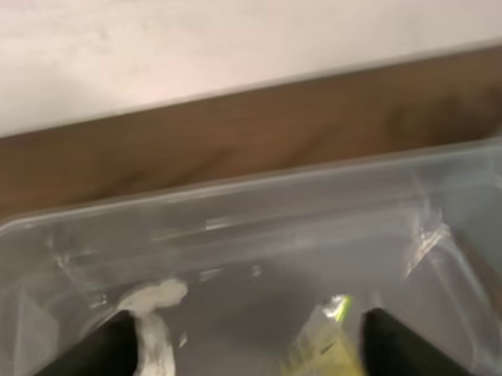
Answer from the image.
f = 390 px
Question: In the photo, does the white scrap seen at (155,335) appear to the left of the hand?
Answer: Yes

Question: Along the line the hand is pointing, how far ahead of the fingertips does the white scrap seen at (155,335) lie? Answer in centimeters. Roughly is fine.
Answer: 11 cm

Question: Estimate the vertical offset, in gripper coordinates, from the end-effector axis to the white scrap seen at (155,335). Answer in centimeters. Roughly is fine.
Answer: Down: 12 cm

